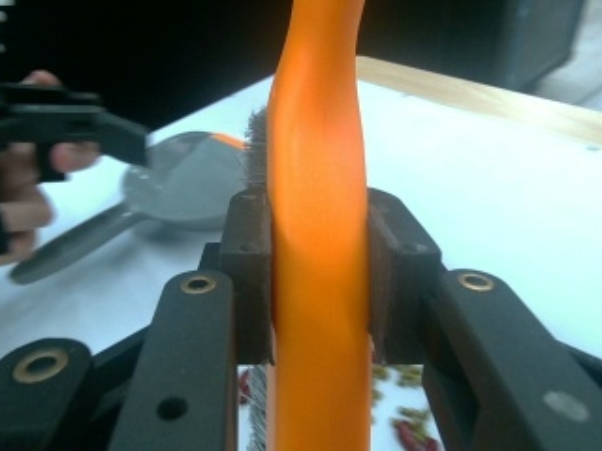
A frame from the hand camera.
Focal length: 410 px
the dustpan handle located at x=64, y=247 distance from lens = 31 centimeters
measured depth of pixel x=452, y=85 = 51 centimeters
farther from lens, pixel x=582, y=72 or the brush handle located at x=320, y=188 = pixel x=582, y=72
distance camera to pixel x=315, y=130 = 8 centimeters
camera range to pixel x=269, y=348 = 8 centimeters
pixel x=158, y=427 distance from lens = 4 centimeters
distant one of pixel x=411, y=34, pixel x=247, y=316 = pixel x=411, y=34
